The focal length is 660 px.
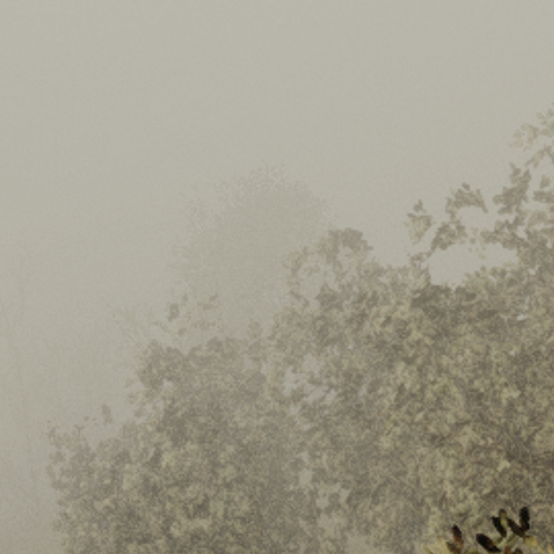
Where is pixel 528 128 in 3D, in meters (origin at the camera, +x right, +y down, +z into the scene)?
(4.36, -2.75, 12.10)

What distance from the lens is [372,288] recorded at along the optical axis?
44.8 ft

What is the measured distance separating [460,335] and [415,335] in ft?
2.43

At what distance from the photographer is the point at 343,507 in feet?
49.2

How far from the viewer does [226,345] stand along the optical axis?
63.5 feet

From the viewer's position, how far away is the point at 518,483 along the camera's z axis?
9418 mm

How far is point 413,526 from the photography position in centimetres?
1434

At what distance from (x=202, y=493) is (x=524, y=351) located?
642 centimetres

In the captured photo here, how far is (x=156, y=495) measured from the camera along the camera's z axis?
564 inches

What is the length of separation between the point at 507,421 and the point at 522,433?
84 centimetres

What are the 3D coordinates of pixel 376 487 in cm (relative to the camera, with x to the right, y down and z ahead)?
(165, 361, 1362)

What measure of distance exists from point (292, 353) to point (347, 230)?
10.4 ft

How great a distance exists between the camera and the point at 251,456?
15094 mm

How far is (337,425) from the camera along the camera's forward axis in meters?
14.5

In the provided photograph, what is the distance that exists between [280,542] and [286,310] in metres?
4.52

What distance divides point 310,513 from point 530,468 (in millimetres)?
7451

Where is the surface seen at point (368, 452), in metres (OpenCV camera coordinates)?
(1.59, 3.14, 14.13)
